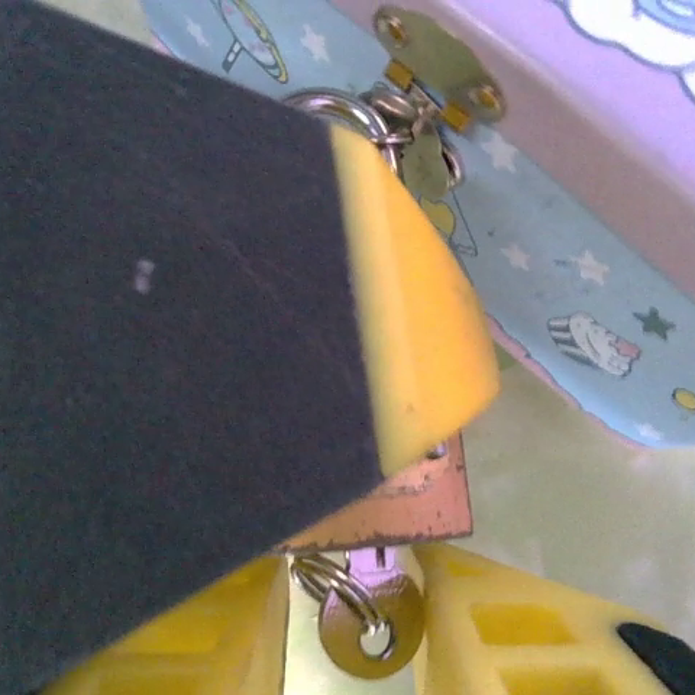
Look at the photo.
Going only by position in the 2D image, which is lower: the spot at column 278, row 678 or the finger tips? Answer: the spot at column 278, row 678
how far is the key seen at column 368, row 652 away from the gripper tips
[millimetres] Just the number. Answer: 14
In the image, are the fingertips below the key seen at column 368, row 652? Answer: no
